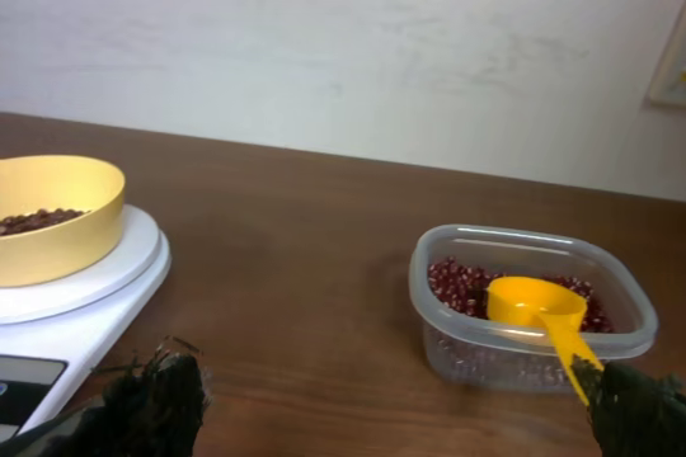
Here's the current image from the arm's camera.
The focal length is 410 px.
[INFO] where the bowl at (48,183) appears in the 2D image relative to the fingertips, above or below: above
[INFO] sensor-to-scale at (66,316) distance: 26.9 cm
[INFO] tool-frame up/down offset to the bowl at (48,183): down 3.1 cm
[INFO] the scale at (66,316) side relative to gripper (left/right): left
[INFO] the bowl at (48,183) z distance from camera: 32.4 cm
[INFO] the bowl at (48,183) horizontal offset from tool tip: left 28.3 cm
